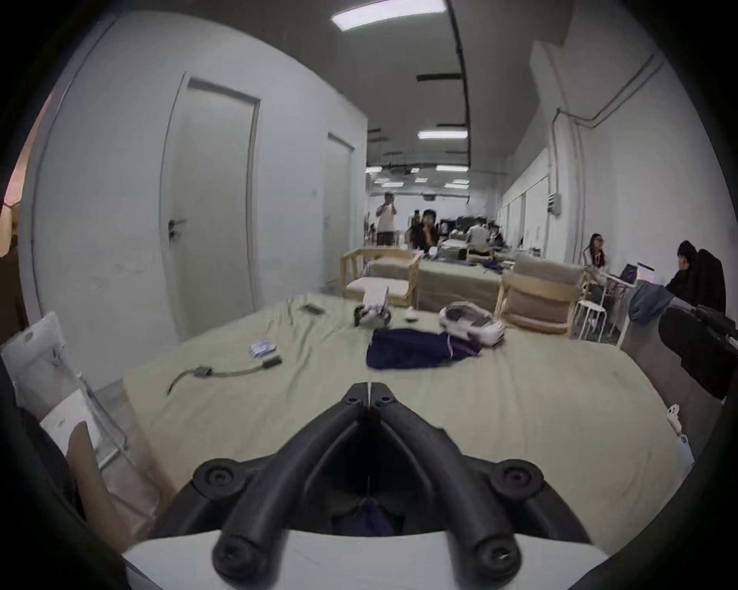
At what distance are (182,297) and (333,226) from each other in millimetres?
2300

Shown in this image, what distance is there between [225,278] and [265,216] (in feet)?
2.471

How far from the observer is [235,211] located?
5.574ft

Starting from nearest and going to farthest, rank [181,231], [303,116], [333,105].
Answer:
[181,231] → [303,116] → [333,105]

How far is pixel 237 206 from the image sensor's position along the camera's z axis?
170.4 cm

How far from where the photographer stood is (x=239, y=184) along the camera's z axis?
165.6cm

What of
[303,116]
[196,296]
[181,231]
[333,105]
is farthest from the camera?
[333,105]

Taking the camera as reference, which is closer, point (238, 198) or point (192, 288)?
point (192, 288)

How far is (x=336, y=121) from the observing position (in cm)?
262.6

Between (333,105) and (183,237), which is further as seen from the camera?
(333,105)

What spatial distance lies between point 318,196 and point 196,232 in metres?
1.700

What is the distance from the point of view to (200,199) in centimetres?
134.4

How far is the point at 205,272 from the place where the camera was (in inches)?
60.40

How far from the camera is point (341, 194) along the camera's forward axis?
3.185 meters

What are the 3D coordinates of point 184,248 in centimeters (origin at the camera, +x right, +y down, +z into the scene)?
(-147.3, -37.8, 131.5)

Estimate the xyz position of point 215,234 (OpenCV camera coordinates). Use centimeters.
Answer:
(-134.3, -53.5, 156.6)

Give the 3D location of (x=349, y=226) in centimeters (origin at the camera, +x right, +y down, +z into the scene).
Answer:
(-32.9, -117.8, 359.8)

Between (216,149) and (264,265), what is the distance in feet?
4.163

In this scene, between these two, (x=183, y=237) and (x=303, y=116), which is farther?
(x=303, y=116)

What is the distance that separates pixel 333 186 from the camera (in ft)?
9.754

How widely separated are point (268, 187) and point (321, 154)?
1.088 meters

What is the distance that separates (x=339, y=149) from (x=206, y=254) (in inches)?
99.81

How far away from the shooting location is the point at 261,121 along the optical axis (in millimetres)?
1573
